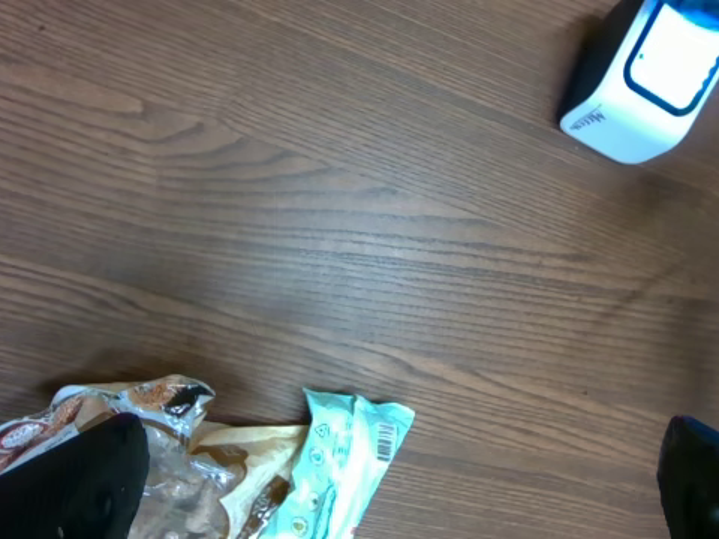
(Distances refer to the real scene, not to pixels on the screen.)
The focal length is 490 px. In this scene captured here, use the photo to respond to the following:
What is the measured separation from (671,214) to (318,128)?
338mm

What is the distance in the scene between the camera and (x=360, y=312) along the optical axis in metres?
0.371

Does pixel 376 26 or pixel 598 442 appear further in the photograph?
pixel 598 442

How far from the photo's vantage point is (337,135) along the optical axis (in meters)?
0.370

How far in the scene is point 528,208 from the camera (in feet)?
1.324

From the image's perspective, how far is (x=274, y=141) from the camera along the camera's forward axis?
14.18 inches

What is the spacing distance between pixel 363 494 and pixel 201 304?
0.170 metres

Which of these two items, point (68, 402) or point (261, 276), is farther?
point (261, 276)

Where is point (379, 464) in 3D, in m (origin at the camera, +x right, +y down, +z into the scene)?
(0.014, 0.132, 0.328)

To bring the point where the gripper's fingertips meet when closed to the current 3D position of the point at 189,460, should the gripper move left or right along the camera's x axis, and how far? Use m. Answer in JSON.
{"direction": "left", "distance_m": 0.105}

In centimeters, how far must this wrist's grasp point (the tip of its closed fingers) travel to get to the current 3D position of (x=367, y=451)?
24.5

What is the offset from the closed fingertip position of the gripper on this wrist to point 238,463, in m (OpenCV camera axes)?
(-0.081, 0.086, 0.212)

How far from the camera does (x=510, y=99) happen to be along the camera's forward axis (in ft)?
1.319

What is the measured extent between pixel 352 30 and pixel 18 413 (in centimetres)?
35.0

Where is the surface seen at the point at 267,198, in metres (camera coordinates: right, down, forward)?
(-0.066, -0.052, 0.359)

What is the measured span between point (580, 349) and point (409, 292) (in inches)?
6.54

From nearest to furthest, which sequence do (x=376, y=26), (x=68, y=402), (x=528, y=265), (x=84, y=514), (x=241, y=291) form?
(x=84, y=514), (x=68, y=402), (x=241, y=291), (x=376, y=26), (x=528, y=265)

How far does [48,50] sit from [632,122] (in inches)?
16.43

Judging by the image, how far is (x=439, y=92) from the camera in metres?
0.388

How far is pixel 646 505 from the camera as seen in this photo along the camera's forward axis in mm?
425

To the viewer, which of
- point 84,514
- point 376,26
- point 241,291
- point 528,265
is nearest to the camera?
point 84,514

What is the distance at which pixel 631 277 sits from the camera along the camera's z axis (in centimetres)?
42.5

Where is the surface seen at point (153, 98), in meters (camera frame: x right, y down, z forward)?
(-0.140, -0.117, 0.344)

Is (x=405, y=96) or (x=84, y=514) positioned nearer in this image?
(x=84, y=514)

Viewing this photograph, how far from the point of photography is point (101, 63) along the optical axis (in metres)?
0.337

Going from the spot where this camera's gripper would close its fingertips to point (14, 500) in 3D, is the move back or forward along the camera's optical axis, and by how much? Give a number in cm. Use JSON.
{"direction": "back", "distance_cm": 2.9}

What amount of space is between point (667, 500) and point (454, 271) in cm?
30.8
